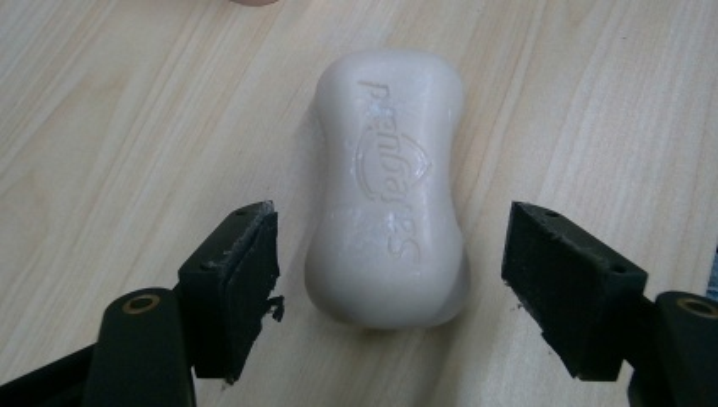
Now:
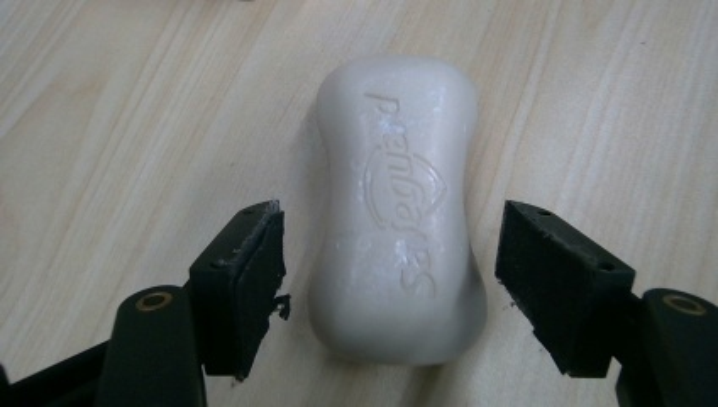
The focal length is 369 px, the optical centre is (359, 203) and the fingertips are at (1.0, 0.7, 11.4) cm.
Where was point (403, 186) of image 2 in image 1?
[391, 162]
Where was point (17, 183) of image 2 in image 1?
[48, 170]
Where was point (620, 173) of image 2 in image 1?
[603, 159]
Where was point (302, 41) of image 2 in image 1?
[305, 41]
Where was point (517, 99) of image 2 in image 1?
[504, 90]
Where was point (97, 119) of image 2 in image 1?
[119, 113]
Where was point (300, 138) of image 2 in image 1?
[302, 128]
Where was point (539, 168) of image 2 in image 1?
[525, 154]
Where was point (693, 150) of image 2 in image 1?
[673, 135]
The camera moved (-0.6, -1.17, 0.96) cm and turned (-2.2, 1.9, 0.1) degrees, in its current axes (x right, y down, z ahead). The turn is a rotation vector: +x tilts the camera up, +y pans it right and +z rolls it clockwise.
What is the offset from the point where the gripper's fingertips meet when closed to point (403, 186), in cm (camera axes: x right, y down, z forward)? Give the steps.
Same point in image 1: (391, 162)
Lens distortion: small
Corrected for the turn = (391, 162) rotated by (2.2, -1.9, -0.1) degrees = (379, 148)
Shift in y = 148 - 186 = -38 px
Pixels from centre = 148 - 203 = -55 px
Depth = (focal length × move down - pixels from centre × move ahead) / shift = (369 × (-1.17) - (-55) × 0.96) / (-38) = (-431.73 - (-52.8)) / (-38) = -378.93 / (-38) = 10.0 cm
Right of the camera = (x - centre x) × depth / focal length = (403 - 359) × 10.0 / 369 = 1.2 cm
Down from the camera = (y - centre y) × depth / focal length = (186 - 203) × 10.0 / 369 = -0.5 cm
Offset = (right, down, depth) - fingertips = (1.2, -0.5, 10.0) - (1.0, 0.7, 11.4) = (0.2, -1.2, -1.4) cm
Between the fingers? maybe
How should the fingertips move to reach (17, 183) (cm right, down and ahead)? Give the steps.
Same point in image 1: (48, 170)
Lens distortion: small
Corrected for the turn = (48, 170) rotated by (2.2, -1.9, -0.1) degrees = (25, 155)
Shift in y = 155 - 183 = -28 px
Pixels from centre = 155 - 203 = -48 px
Depth = (focal length × move down - pixels from centre × move ahead) / shift = (369 × (-1.17) - (-48) × 0.96) / (-28) = (-431.73 - (-46.08)) / (-28) = -385.65 / (-28) = 13.8 cm
Right of the camera = (x - centre x) × depth / focal length = (17 - 359) × 13.8 / 369 = -12.8 cm
Down from the camera = (y - centre y) × depth / focal length = (183 - 203) × 13.8 / 369 = -0.7 cm
Offset = (right, down, depth) - fingertips = (-12.8, -0.7, 13.8) - (1.0, 0.7, 11.4) = (-13.8, -1.4, 2.4) cm
Between the fingers? no
